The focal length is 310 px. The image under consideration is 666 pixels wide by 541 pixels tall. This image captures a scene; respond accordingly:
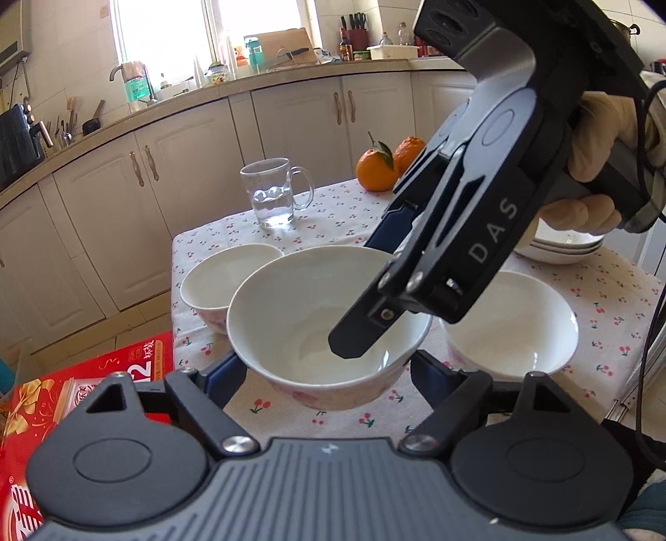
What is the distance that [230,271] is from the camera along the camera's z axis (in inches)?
13.08

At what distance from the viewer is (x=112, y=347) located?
112.8 cm

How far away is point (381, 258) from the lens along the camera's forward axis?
0.589 feet

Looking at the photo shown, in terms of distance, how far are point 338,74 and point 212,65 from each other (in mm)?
661

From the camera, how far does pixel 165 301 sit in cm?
123.7

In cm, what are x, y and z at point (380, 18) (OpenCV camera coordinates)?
(26.8, -138.5, 119.5)

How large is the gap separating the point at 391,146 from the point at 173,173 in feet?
3.19

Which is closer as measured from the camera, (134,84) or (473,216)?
(473,216)

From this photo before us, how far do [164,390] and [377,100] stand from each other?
1.42m

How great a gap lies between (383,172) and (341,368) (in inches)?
17.36

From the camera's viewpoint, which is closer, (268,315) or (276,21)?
(268,315)

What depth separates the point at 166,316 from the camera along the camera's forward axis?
125.7cm

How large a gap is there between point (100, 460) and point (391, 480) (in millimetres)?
57

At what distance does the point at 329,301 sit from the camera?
0.630ft

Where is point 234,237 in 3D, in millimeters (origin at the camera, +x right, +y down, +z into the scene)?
(-153, -69, 482)

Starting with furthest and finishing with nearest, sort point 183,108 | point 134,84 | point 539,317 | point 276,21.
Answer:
point 276,21, point 134,84, point 183,108, point 539,317

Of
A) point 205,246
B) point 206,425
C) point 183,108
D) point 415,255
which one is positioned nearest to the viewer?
point 206,425

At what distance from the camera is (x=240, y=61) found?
1232 millimetres

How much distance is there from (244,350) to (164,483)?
98 millimetres

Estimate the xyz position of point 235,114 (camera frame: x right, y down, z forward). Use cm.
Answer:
(-35.1, -61.9, 100.8)

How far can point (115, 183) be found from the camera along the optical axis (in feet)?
3.00

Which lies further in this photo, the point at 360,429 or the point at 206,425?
the point at 360,429

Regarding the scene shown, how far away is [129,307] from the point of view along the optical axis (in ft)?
3.83
